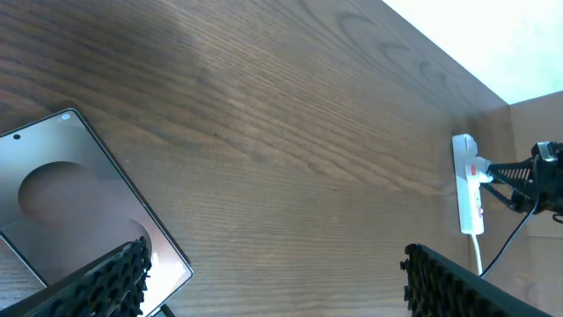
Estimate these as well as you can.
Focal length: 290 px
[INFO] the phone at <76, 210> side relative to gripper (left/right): Left.
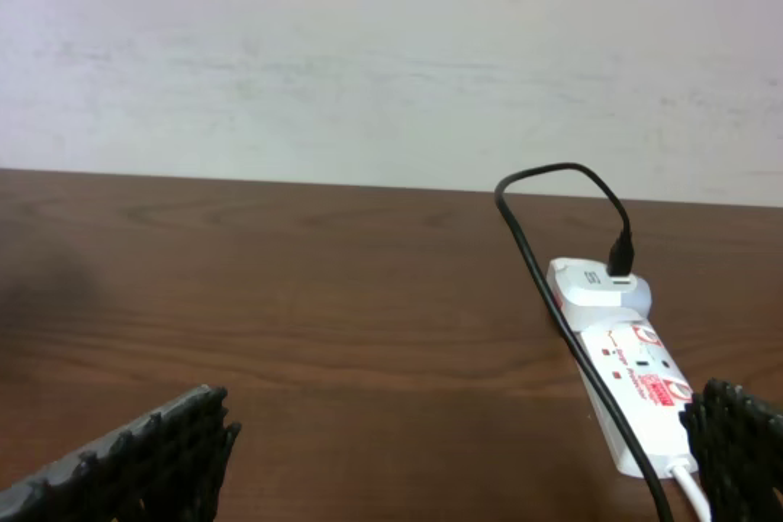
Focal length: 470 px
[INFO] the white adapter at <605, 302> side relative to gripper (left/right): Right.
